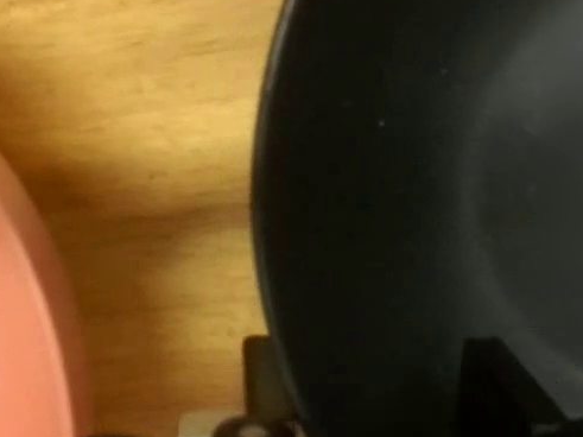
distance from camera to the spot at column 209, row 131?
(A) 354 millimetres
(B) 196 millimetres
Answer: B
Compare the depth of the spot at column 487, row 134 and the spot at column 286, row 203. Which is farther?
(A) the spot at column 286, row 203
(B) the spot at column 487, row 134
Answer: B
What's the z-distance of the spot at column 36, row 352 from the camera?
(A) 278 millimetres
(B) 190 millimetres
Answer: B
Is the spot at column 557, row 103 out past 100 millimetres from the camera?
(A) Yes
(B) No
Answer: A
